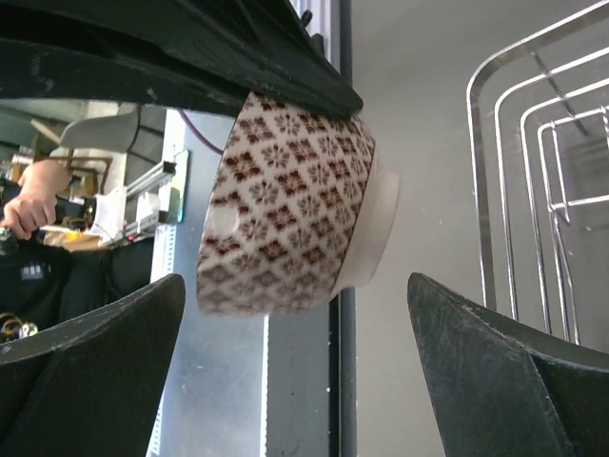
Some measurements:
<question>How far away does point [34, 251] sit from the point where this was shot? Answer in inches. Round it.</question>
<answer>41 inches</answer>
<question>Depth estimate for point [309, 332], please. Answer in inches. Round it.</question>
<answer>19 inches</answer>
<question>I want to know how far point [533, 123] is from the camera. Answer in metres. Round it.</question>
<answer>0.31 metres</answer>
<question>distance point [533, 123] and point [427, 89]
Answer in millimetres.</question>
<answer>119 millimetres</answer>
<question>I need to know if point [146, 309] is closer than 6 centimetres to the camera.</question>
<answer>no</answer>
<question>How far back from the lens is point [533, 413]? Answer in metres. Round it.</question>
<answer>0.07 metres</answer>
